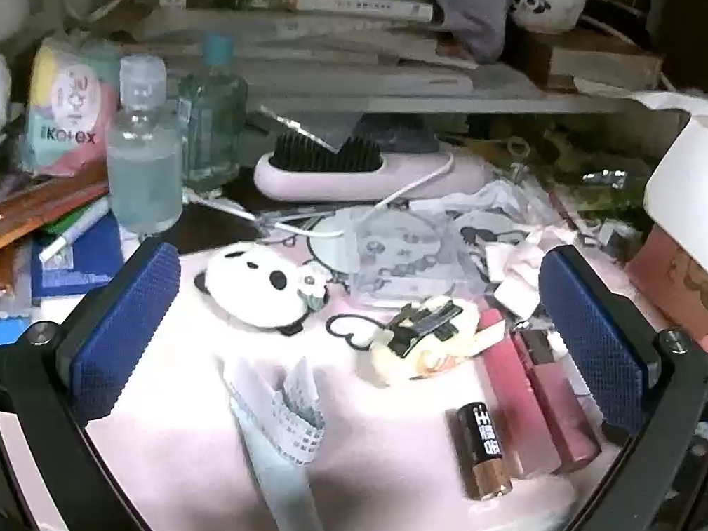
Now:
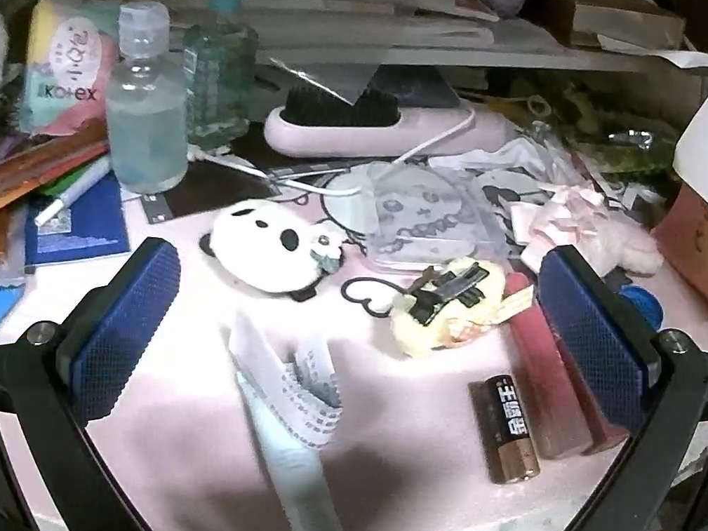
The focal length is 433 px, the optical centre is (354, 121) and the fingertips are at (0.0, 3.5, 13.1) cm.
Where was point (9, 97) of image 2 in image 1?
[11, 136]
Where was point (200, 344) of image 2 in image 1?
[197, 372]
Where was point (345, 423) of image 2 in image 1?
[328, 443]
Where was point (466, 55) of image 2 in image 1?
[446, 102]
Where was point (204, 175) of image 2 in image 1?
[198, 217]
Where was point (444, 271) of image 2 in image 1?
[421, 308]
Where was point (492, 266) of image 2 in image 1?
[466, 304]
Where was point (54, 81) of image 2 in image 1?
[55, 123]
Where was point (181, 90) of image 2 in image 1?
[177, 138]
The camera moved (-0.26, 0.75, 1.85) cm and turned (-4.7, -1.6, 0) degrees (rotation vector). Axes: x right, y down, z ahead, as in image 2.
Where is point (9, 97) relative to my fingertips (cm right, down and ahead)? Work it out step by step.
Match in image 1: (11, 136)
Lens distortion: large, but it mostly cancels out here
Corrected for the turn = (11, 136) rotated by (4.7, 1.6, 0) degrees = (30, 101)
Disparity in x = 30 - 9 = 21 px
Pixels from centre = 30 - 354 = -324 px
Depth = (focal length × move right - pixels from centre × move ahead) / disparity = (433 × (-0.26) - (-324) × 1.85) / 21 = (-112.58 - (-599.4)) / 21 = 486.82 / 21 = 23.2 cm
Right of the camera ≈ -24.2 cm
Down from the camera ≈ -1.6 cm
Offset = (right, down, depth) - fingertips = (-24.2, -1.6, 23.2) - (0.0, 3.5, 13.1) = (-24.2, -5.1, 10.1) cm
Between the fingers? no
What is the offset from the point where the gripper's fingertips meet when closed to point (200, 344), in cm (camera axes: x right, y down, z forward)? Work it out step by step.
Match in image 1: (197, 372)
Lens distortion: too large to triangulate
Estimated depth ≈ 15.4 cm
Right of the camera ≈ -6.4 cm
Down from the camera ≈ 9.3 cm
Offset = (right, down, depth) - fingertips = (-6.4, 9.3, 15.4) - (0.0, 3.5, 13.1) = (-6.4, 5.8, 2.3) cm
Between the fingers? no
